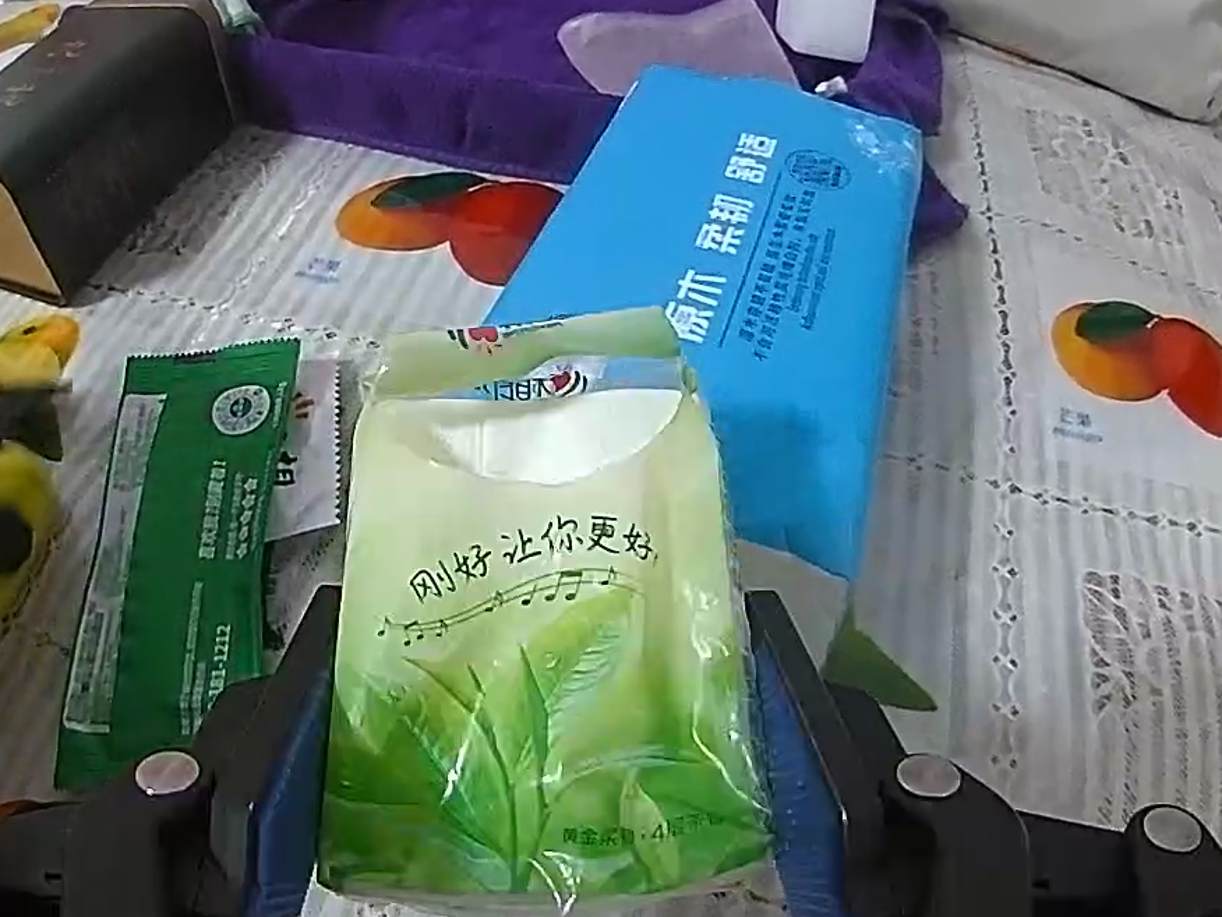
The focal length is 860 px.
Pretend the robot grabs the blue tissue pack located at (742, 205) and brings it to the green tissue pack located at (541, 747). Does the gripper carry it left or right in the frame?
=> left
Does the green tissue pack located at (541, 747) come in wider than 3 inches? (yes/no)
=> no
Does moving the blue tissue pack located at (742, 205) to where the green tissue pack located at (541, 747) is mean moving it farther from the camera or closer to the camera?
=> closer
On screen, is the blue tissue pack located at (742, 205) positioned down or up compared with the green tissue pack located at (541, 747)?
=> up
